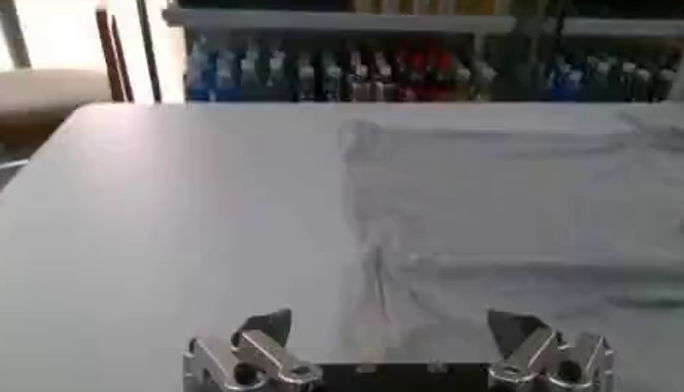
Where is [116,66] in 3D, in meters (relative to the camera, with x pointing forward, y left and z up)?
(1.283, 0.578, 0.334)

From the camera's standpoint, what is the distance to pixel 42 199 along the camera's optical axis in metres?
0.387

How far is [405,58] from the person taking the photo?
4.452 feet

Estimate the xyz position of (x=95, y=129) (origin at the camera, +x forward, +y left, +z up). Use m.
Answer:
(0.491, 0.241, 0.065)

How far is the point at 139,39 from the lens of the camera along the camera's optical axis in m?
1.765

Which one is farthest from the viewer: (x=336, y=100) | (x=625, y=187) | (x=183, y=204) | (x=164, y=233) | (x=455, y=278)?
(x=336, y=100)

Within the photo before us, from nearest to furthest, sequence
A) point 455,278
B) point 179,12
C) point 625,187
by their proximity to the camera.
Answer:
1. point 455,278
2. point 625,187
3. point 179,12

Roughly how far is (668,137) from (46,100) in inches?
53.85

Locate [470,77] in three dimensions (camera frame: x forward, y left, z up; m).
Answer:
(1.349, -0.358, 0.328)

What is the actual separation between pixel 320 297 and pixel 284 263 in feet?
0.132

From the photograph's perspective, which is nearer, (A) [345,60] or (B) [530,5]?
(B) [530,5]

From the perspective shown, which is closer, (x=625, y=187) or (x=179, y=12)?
(x=625, y=187)

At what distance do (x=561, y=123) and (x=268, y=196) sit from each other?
349mm

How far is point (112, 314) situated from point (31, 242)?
0.334 feet

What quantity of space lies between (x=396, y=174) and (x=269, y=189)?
0.112 meters

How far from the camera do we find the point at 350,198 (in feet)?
1.315

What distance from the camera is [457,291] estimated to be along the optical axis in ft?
1.024

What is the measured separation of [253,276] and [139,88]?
172.5 cm

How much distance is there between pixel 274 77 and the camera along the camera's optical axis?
1284 mm

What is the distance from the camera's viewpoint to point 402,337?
279 mm

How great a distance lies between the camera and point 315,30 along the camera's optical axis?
1.437 meters

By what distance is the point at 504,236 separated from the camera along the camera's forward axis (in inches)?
14.29

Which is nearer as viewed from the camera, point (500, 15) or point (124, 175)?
point (124, 175)
